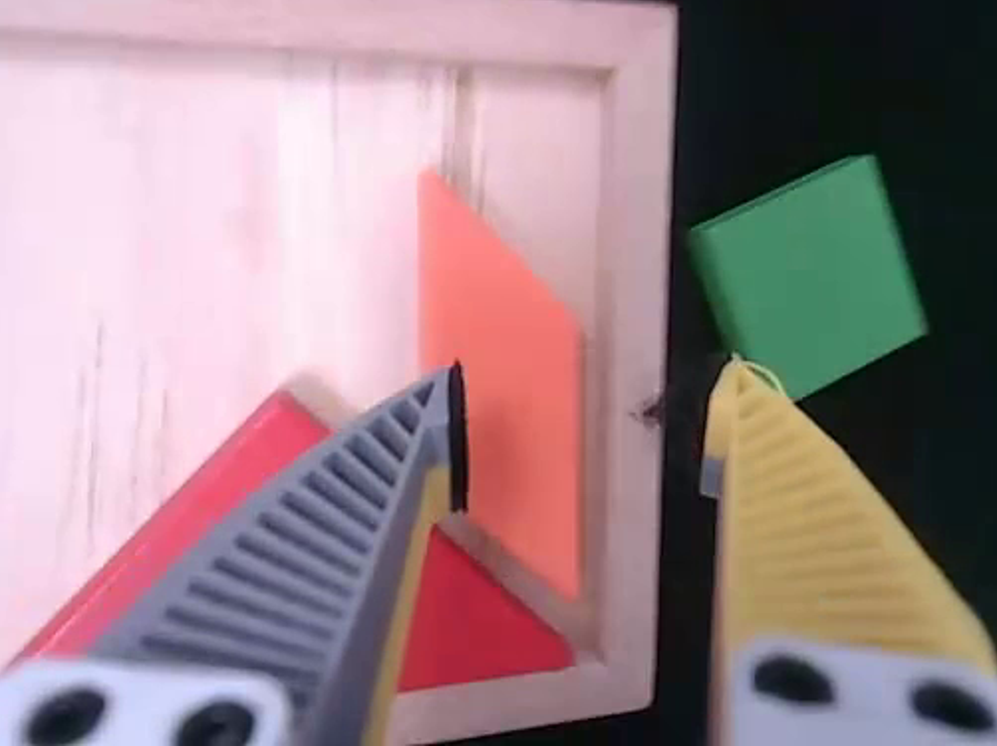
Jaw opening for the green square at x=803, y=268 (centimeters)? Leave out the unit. 3.7
